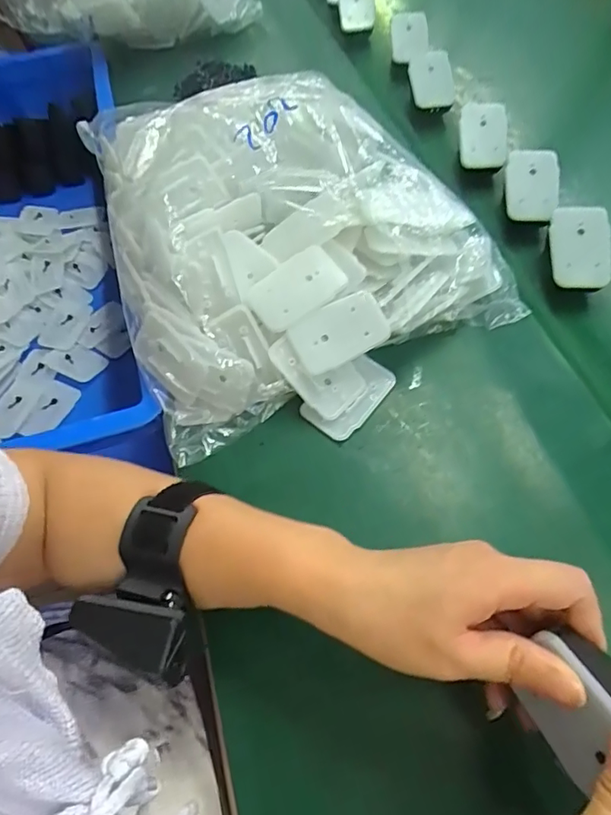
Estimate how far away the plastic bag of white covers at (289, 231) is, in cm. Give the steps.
Opposite edges: (134, 357), (508, 264)
Real span ~ 31.6 cm
Apparent span = sqrt((508 - 134)**2 + (357 - 264)**2) = 385 px
Focal length ~ 500 px
Depth = focal length * real span / apparent span = 500 * 31.6 / 385 = 41.0 cm
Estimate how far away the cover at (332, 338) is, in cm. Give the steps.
Opposite edges: (296, 354), (381, 309)
Real span ~ 6.8 cm
Apparent span = sqrt((381 - 296)**2 + (354 - 309)**2) = 96 px
Depth = focal length * real span / apparent span = 500 * 6.8 / 96 = 35.4 cm
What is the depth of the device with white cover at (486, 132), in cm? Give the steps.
Opposite edges: (483, 103), (483, 169)
Real span ~ 6.4 cm
Apparent span = 169 - 103 = 66 px
Depth = focal length * real span / apparent span = 500 * 6.4 / 66 = 48.5 cm
